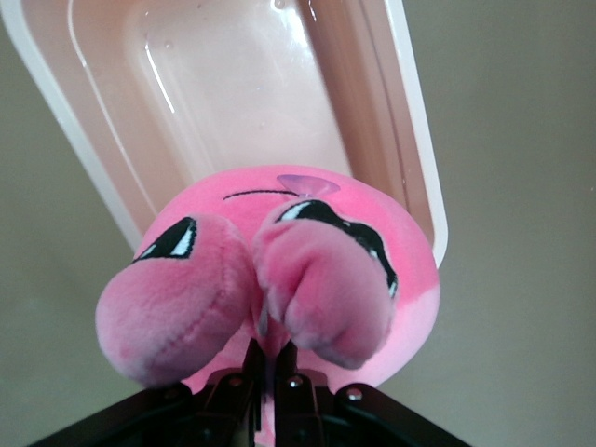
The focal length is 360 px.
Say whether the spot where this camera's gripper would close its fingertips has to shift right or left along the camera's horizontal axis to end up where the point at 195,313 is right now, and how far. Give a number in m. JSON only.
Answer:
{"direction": "left", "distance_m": 0.033}

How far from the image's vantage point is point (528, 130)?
0.417 metres

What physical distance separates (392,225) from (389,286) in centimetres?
7.1

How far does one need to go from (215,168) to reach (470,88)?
0.292m

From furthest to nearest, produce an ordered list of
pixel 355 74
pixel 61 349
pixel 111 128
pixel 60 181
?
1. pixel 61 349
2. pixel 60 181
3. pixel 355 74
4. pixel 111 128

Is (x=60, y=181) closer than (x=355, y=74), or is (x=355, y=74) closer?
(x=355, y=74)

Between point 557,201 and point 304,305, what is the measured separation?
450 millimetres

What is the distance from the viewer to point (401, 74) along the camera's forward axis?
0.242m

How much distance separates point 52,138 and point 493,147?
48.3cm

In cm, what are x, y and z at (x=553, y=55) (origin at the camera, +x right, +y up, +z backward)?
(27.5, 18.4, -38.7)

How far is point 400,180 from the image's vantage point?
313 mm

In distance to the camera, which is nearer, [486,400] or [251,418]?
[251,418]

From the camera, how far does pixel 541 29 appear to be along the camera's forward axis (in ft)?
1.234

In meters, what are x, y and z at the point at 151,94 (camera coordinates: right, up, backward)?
(-0.148, 0.129, -0.355)

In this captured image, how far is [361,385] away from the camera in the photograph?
113 millimetres

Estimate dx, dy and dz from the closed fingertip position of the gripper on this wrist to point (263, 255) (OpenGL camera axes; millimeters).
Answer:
(-7, 45, -5)

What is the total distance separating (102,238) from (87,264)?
0.039 metres

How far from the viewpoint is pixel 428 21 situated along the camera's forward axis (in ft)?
1.187

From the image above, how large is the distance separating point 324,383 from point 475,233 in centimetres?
40.0

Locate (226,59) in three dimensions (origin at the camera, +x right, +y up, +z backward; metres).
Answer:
(-0.073, 0.164, -0.354)

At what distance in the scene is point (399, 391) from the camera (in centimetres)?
54.8

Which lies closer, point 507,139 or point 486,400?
point 507,139

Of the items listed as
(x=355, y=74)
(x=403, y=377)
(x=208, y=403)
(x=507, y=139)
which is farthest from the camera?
(x=403, y=377)

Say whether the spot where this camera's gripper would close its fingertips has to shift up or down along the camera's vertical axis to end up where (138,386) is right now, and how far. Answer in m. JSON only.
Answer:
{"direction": "down", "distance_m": 0.163}

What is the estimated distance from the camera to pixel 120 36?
33.2cm

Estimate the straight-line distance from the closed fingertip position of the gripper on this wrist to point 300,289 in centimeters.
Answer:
3.4

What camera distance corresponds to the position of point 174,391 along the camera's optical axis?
11.0 centimetres
